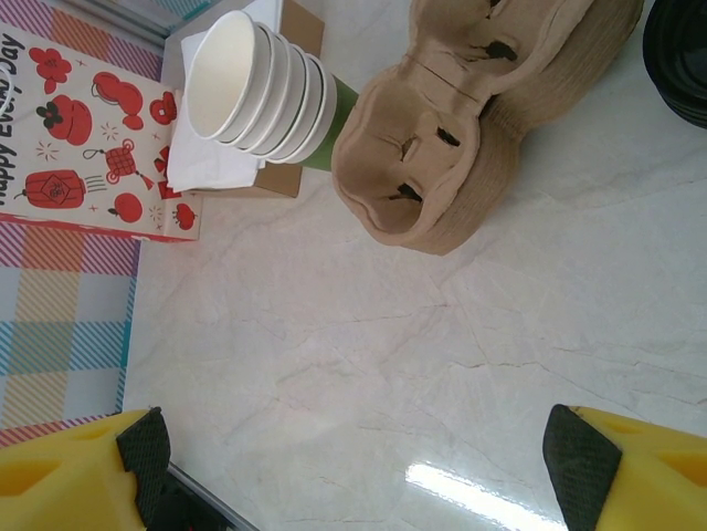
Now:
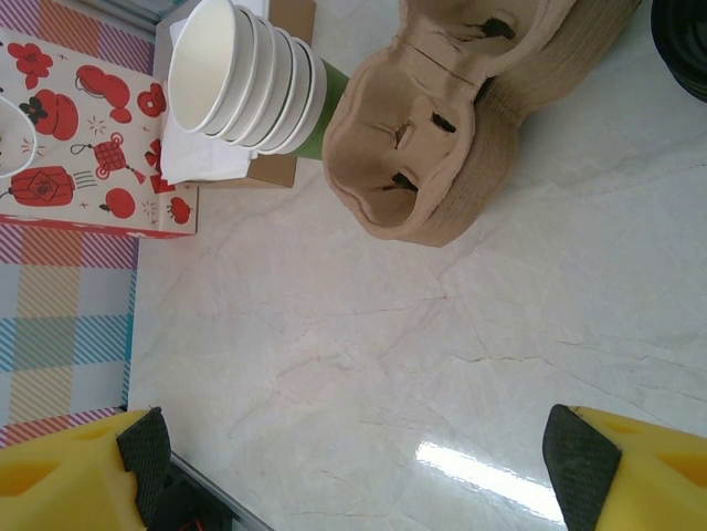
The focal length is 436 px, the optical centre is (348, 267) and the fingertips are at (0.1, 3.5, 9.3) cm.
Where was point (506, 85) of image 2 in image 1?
[508, 103]
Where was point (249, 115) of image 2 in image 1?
[263, 125]
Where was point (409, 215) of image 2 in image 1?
[415, 222]
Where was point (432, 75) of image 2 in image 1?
[439, 91]
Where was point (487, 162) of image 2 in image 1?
[490, 174]
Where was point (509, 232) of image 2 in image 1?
[509, 243]
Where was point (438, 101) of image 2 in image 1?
[444, 116]
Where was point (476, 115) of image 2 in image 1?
[481, 130]
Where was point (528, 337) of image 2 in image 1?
[526, 344]
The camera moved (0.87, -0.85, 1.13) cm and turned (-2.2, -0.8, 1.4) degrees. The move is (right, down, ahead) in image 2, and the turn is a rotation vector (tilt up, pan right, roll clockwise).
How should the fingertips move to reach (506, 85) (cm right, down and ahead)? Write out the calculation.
Match in image 1: (508, 103)
Lens distortion: small
Without the rotation = (508, 103) rotated by (2.2, 0.8, -1.4) degrees = (513, 79)
Parallax in x = 513 − 506 = 7 px, too small to triangulate
Depth ≈ 23.4 cm
Right of the camera = (x − centre x) × depth / focal length = (506 − 348) × 23.4 / 436 = 8.5 cm
Down from the camera = (y − centre y) × depth / focal length = (85 − 267) × 23.4 / 436 = -9.8 cm
Offset = (right, down, depth) − fingertips = (8.5, -9.8, 23.4) − (0.1, 3.5, 9.3) = (8.4, -13.3, 14.1) cm
Between the fingers? no
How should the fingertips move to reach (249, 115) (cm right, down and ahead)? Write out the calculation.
Match in image 1: (263, 125)
Lens distortion: small
Without the rotation = (263, 125) rotated by (2.2, 0.8, -1.4) degrees = (265, 109)
Parallax in x = 265 − 249 = 16 px
Pixels from centre = 265 − 348 = -83 px
Depth = (focal length × move right − pixels from centre × move ahead) / parallax = (436 × 0.87 − (-83) × 1.13) / 16 = (379.32 − (-93.79)) / 16 = 473.11 / 16 = 29.6 cm
Right of the camera = (x − centre x) × depth / focal length = (249 − 348) × 29.6 / 436 = -6.7 cm
Down from the camera = (y − centre y) × depth / focal length = (115 − 267) × 29.6 / 436 = -10.3 cm
Offset = (right, down, depth) − fingertips = (-6.7, -10.3, 29.6) − (0.1, 3.5, 9.3) = (-6.8, -13.8, 20.3) cm
Between the fingers? no
